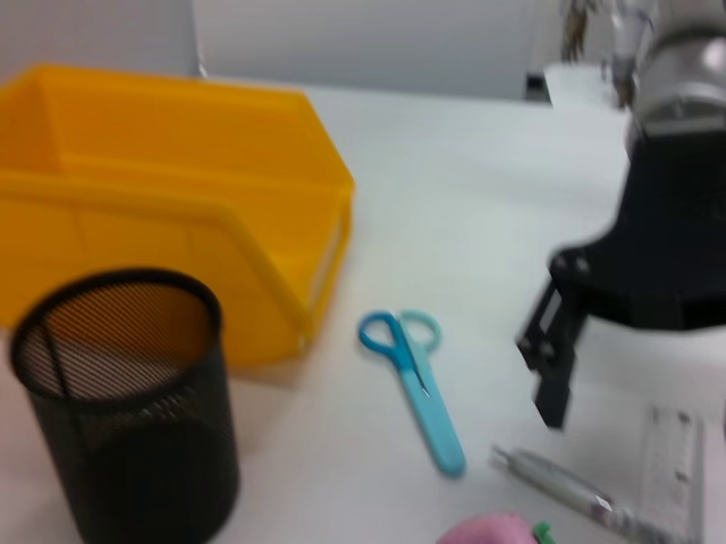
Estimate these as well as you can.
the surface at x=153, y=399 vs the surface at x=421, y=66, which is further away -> surface at x=421, y=66
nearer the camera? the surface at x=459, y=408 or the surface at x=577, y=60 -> surface at x=459, y=408
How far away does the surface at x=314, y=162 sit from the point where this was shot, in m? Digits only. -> 0.459
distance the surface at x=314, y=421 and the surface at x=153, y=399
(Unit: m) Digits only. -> 0.141
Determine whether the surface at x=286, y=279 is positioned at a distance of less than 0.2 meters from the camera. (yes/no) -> No.
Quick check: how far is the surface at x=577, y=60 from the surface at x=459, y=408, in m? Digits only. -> 2.200
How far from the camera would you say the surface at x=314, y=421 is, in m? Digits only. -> 0.382
